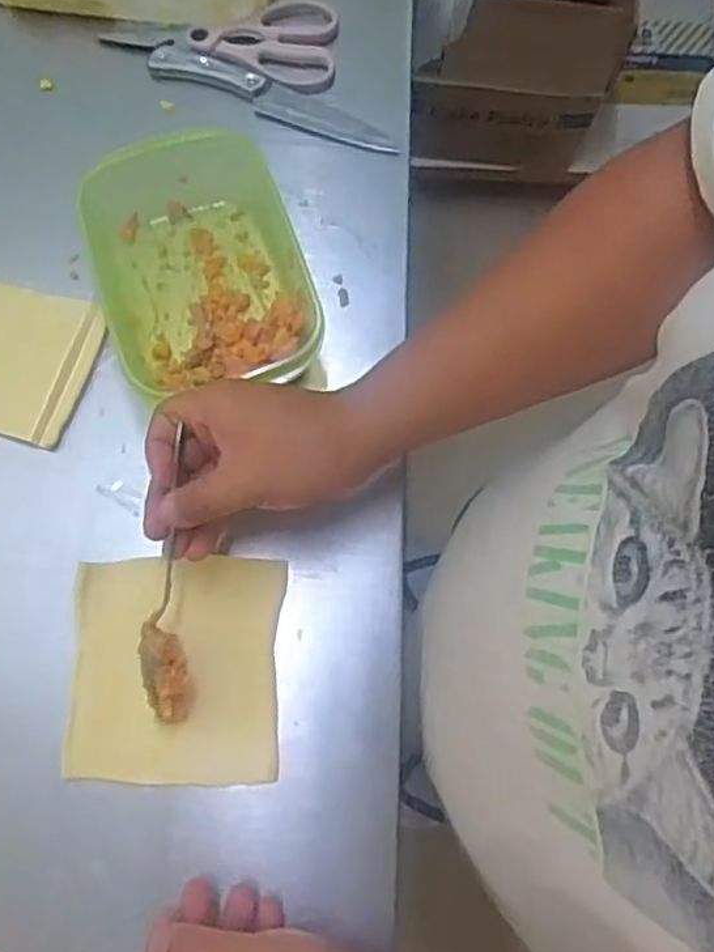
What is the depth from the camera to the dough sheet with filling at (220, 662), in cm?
47.2
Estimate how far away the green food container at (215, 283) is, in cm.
54.7
